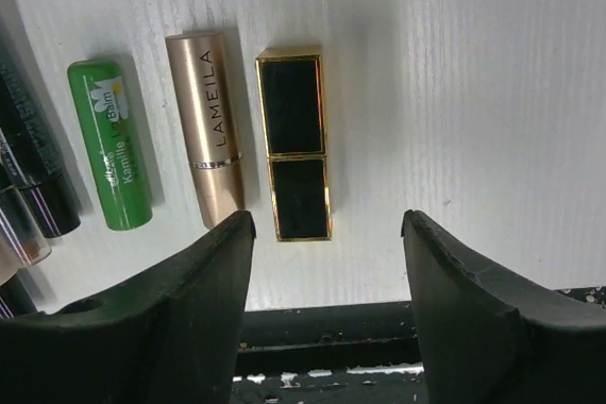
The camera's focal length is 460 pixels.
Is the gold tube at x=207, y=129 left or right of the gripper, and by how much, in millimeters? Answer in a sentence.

Centering the tool tip on the gold tube at x=207, y=129 calls for a sideways translation of 44 mm to the left.

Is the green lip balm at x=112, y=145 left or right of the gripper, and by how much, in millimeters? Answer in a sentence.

Centering the tool tip on the green lip balm at x=112, y=145 calls for a sideways translation of 83 mm to the left.

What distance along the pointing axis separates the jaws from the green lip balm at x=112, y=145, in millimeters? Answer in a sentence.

For the fingertips to be even with the green lip balm at x=112, y=145, the arm must advance 37 mm.

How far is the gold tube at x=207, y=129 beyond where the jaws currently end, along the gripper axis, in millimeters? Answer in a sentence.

Looking down the gripper's axis, the fingertips are behind the gold tube at x=207, y=129 by 37 mm.

